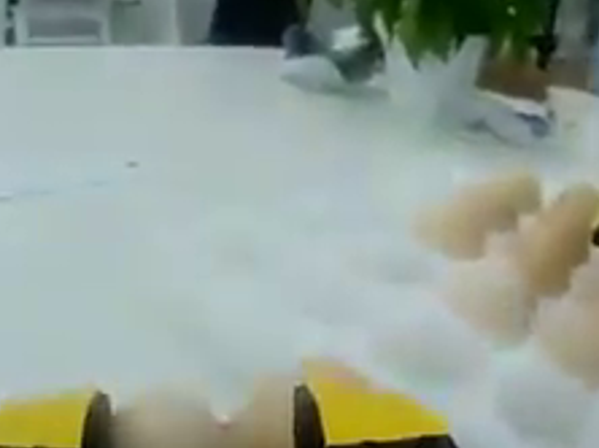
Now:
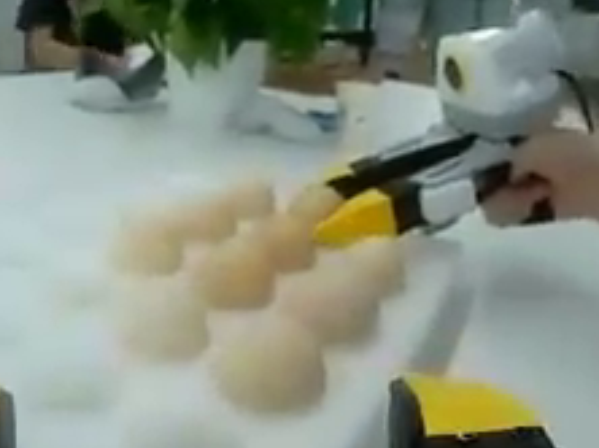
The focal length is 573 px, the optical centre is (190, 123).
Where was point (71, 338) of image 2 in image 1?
[416, 309]
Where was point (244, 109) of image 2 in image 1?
[461, 103]
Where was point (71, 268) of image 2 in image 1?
[383, 242]
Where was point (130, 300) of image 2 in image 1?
[466, 276]
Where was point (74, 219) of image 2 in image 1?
[360, 195]
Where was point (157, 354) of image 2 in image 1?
[498, 327]
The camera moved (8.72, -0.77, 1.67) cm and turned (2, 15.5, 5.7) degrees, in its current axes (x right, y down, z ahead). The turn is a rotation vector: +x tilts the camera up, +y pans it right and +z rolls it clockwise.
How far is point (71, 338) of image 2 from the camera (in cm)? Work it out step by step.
In image 1: (416, 309)
Lens distortion: too large to triangulate
Estimated depth ≈ 21.2 cm
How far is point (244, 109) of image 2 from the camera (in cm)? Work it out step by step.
In image 1: (461, 103)
Lens distortion: too large to triangulate
Estimated depth ≈ 81.8 cm
